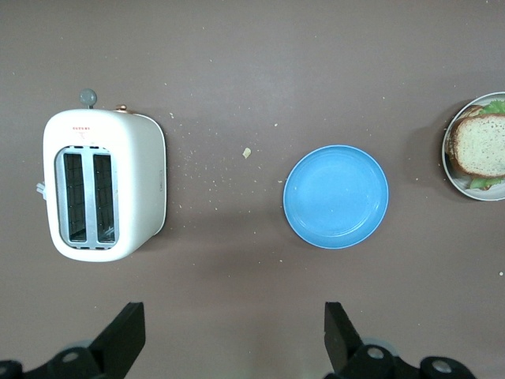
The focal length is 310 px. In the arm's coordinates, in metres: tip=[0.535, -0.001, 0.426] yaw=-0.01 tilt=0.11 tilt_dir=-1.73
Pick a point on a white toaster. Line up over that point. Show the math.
White toaster: pixel (104, 187)
Going straight down, the gripper lands at: (253, 181)
Error right in the image ≈ -0.223 m
Error up in the image ≈ 0.016 m
Image right, in the arm's axes = (cos(yaw), sin(yaw)) = (cos(-0.01), sin(-0.01)) = (1.000, -0.010)
Image up, in the arm's axes = (-sin(yaw), cos(yaw)) = (0.010, 1.000)
Move = error right × image right + error up × image up = -0.223 × (1.000, -0.010) + 0.016 × (0.010, 1.000) = (-0.223, 0.018) m
New position = tip + move = (0.535, -0.001) + (-0.223, 0.018) = (0.312, 0.017) m
Distance to move = √((-0.223)² + 0.018²) = 0.224 m
Lined up to begin with (within 0.02 m)? 0.224 ≥ 0.02, so no
